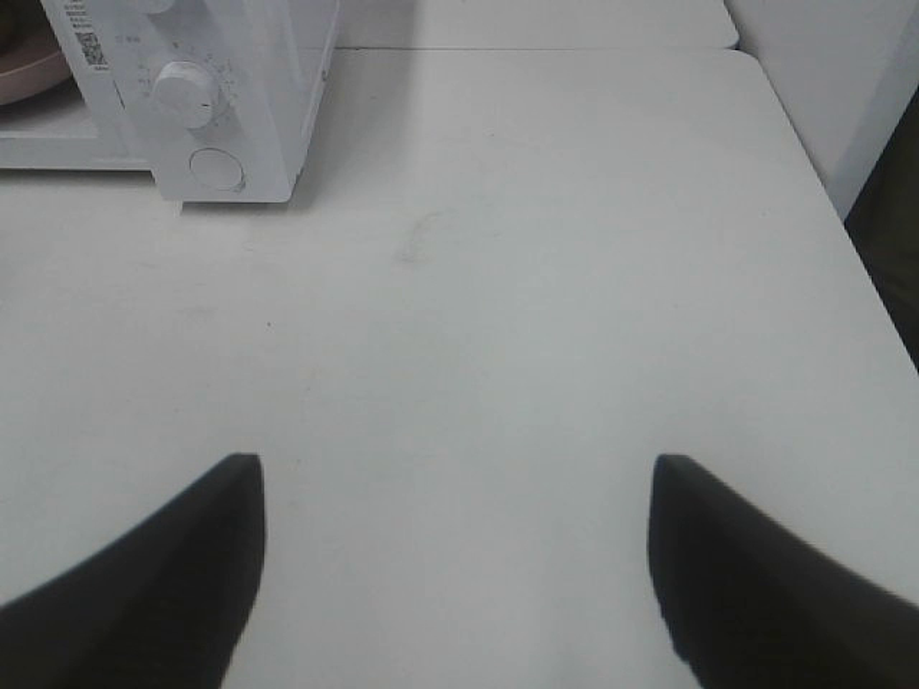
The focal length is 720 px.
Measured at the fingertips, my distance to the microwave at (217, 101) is 39.8 centimeters.
